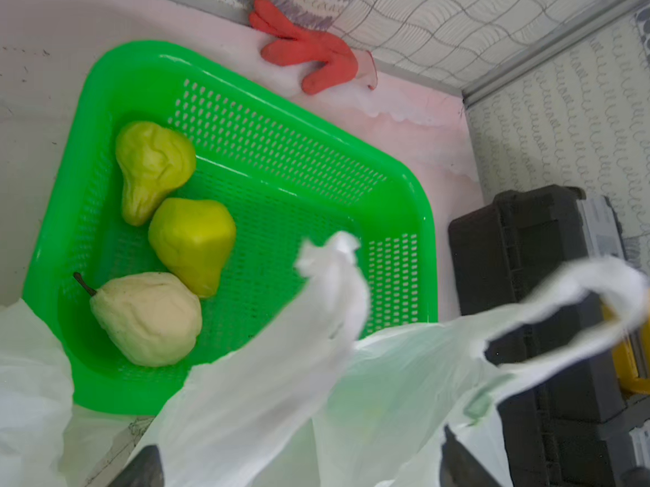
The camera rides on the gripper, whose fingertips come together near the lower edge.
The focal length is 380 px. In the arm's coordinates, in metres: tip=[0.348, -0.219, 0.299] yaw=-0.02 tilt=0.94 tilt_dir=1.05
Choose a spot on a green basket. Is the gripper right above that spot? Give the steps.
Green basket: pixel (300, 182)
Spot straight below the gripper: (142, 416)
Error right in the picture ≈ 0.158 m
Error up in the picture ≈ 0.229 m
Picture right, in the arm's axes = (cos(yaw), sin(yaw)) = (cos(-0.02), sin(-0.02)) = (1.000, -0.020)
Picture up, in the arm's axes = (-sin(yaw), cos(yaw)) = (0.020, 1.000)
Move = error right * picture right + error up * picture up = 0.158 * (1.000, -0.020) + 0.229 * (0.020, 1.000) = (0.163, 0.226) m
New position = tip + move = (0.348, -0.219) + (0.163, 0.226) = (0.511, 0.007) m
Length of the move = sqrt(0.163^2 + 0.226^2) = 0.279 m
Lined up (within 0.02 m)? 0.279 >= 0.02, so no
